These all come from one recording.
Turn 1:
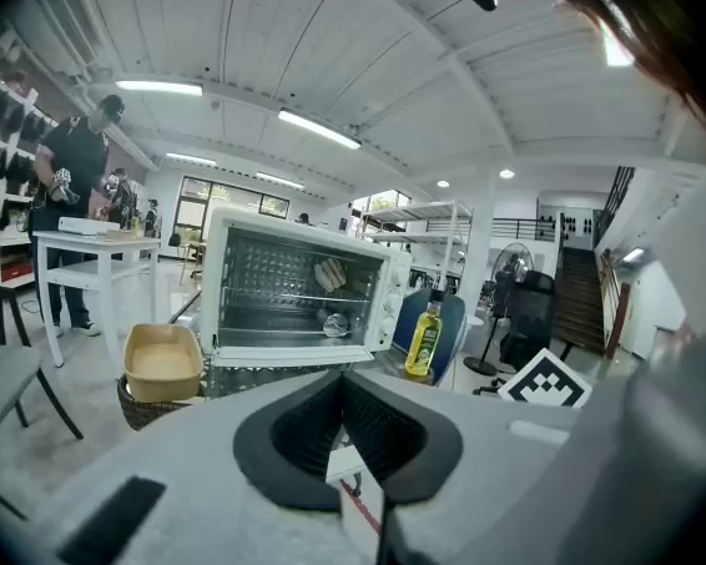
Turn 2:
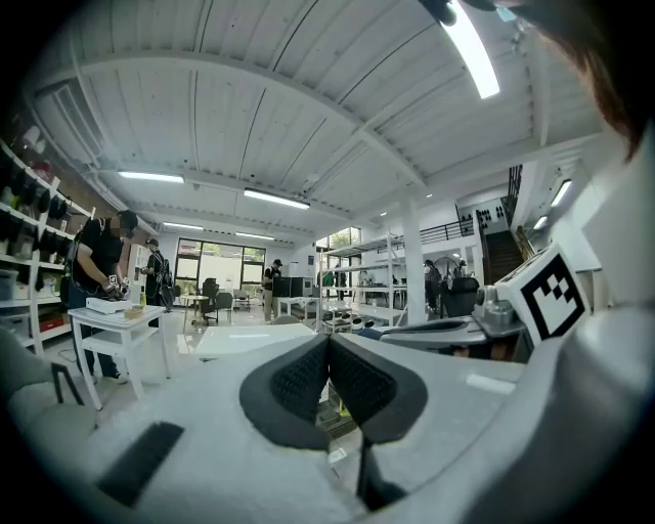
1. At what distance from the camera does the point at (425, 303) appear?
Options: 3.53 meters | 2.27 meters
2.27 meters
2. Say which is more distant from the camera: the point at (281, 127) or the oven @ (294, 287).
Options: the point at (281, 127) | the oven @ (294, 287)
the oven @ (294, 287)
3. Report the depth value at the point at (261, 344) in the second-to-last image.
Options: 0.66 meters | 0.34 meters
0.34 meters
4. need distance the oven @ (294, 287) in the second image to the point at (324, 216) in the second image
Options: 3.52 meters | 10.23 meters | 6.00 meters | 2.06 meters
2.06 meters
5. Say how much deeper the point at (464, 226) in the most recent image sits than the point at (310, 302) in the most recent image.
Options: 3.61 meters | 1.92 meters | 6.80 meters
1.92 meters
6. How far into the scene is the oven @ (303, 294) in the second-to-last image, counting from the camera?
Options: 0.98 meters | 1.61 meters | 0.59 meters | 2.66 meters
0.59 meters
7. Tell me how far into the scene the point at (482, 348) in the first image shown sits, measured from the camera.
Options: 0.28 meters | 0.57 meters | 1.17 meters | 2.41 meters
2.41 meters
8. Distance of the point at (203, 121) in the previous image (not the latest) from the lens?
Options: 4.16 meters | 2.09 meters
2.09 meters
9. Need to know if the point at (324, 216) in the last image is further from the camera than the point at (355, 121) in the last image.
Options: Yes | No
Yes
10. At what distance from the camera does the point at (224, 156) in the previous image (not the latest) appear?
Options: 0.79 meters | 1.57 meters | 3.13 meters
3.13 meters
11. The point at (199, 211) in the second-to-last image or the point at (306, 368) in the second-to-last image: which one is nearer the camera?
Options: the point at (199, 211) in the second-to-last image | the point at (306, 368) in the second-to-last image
the point at (306, 368) in the second-to-last image
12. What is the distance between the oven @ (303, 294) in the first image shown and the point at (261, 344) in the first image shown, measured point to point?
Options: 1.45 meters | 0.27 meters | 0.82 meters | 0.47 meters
0.27 meters
